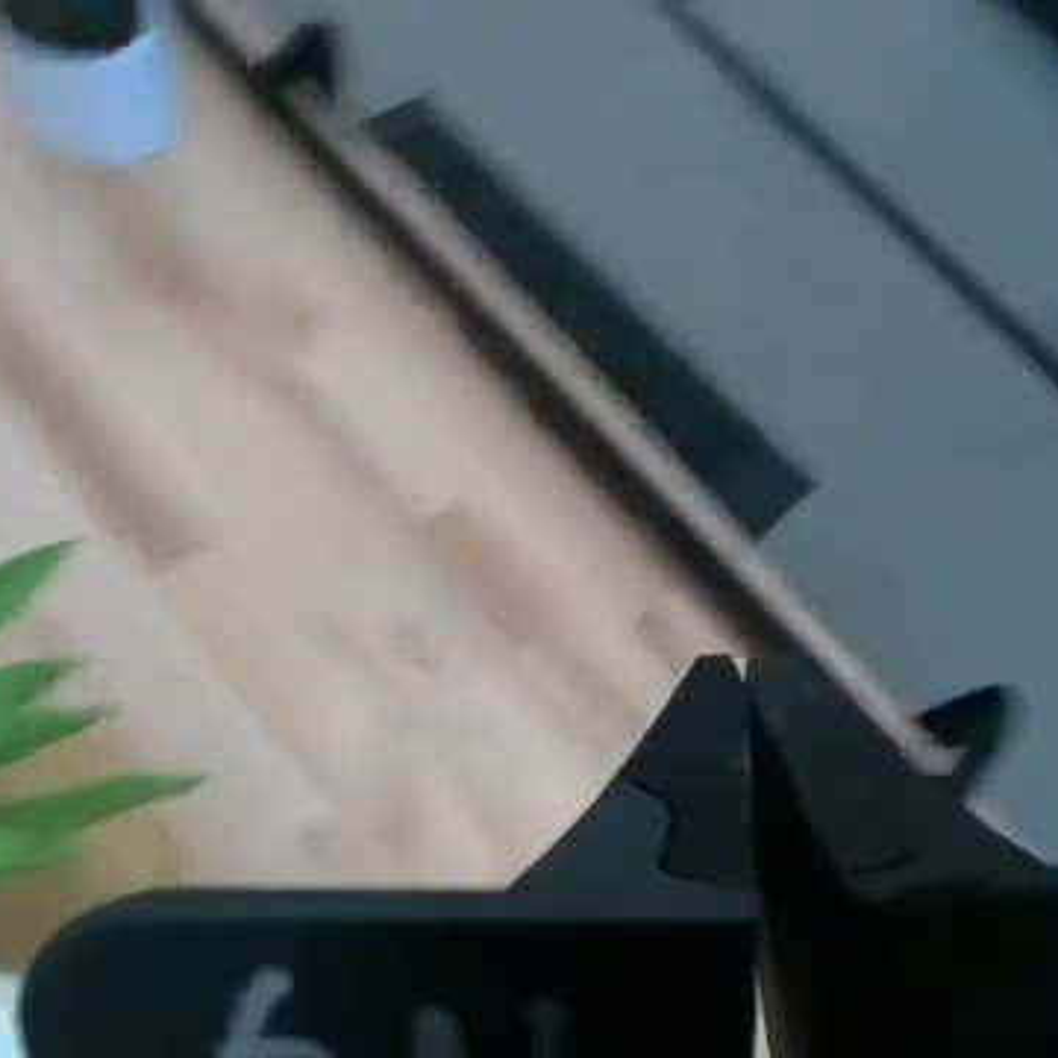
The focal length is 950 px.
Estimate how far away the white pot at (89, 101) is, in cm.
52.2
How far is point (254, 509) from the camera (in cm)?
49.5
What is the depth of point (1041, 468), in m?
1.812
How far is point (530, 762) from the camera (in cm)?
48.1
